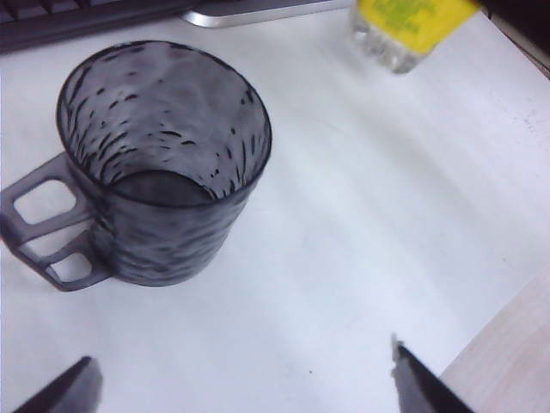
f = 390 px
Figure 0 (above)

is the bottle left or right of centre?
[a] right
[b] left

a

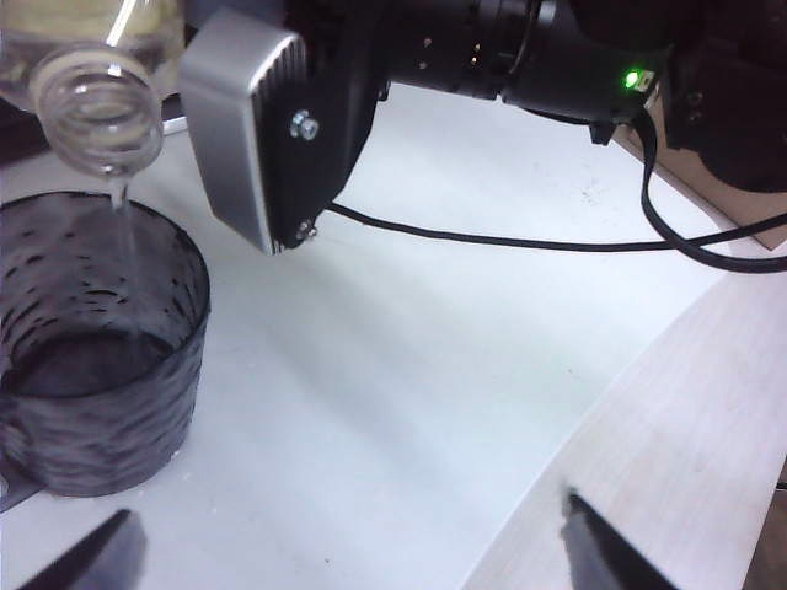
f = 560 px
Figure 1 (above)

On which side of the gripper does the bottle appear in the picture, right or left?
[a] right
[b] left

b

